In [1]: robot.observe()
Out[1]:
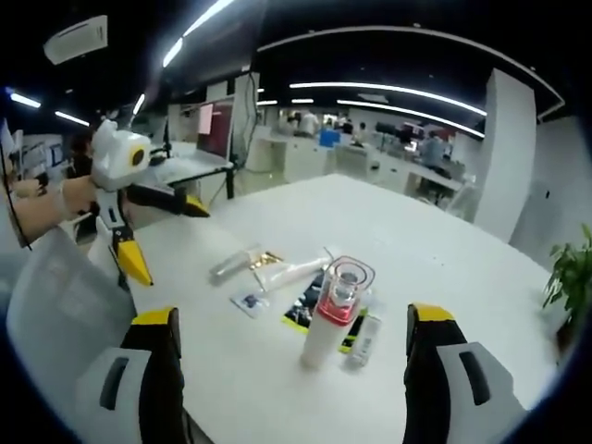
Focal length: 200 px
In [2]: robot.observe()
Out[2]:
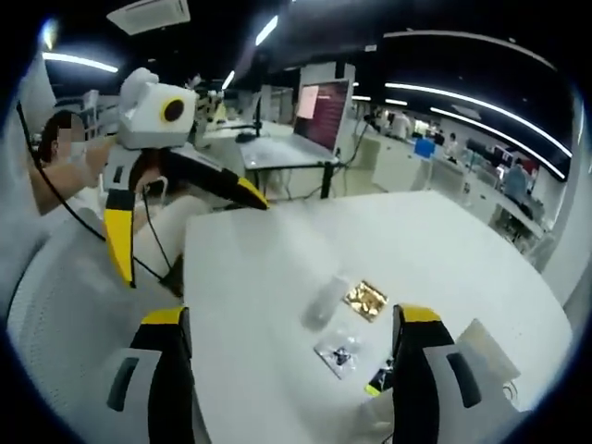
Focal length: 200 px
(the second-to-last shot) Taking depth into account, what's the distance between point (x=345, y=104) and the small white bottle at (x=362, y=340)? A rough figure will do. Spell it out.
five hundred forty-four centimetres

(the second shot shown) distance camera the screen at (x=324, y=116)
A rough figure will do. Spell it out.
fifty-four centimetres

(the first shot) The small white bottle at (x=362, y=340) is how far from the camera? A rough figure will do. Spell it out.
twenty-two centimetres

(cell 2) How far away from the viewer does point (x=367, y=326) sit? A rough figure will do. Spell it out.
twenty-five centimetres

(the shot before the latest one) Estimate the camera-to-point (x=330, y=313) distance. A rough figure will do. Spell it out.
sixteen centimetres

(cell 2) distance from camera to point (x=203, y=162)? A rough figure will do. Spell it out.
nineteen centimetres

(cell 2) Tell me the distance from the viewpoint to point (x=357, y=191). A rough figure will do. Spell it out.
two hundred fifty-two centimetres

